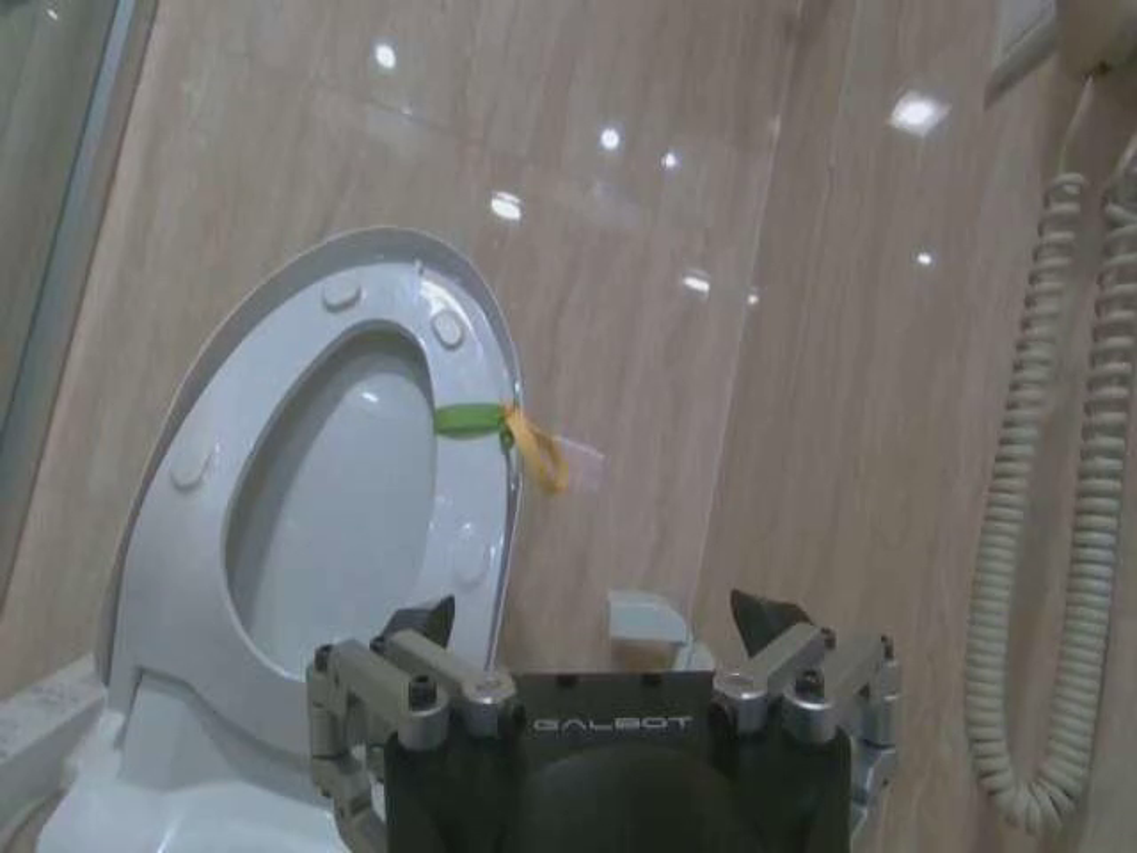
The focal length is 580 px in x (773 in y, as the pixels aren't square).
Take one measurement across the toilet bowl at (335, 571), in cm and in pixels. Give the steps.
Actual span ≈ 36.2 cm
Edges: (133, 515), (500, 617)
Span in pixels = √((500 − 133)² + (617 − 515)²) = 381 px
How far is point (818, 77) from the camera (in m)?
0.858
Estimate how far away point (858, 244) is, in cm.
60.4
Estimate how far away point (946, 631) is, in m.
0.358
